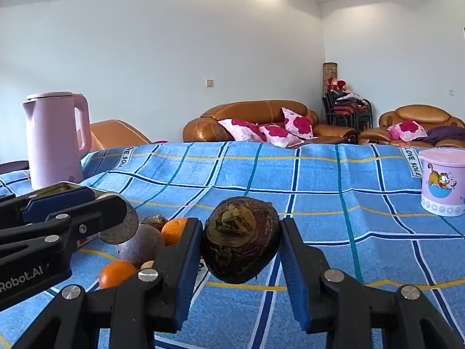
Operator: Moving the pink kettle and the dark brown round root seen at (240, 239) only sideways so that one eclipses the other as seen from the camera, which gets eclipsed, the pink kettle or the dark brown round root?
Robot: The pink kettle
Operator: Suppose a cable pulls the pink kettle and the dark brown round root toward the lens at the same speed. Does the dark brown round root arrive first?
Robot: Yes
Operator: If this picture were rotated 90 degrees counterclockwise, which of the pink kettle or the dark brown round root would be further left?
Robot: The pink kettle
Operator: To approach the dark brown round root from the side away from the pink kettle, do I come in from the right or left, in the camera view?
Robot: Right
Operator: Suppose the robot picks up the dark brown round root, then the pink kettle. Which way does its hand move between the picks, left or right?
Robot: Left
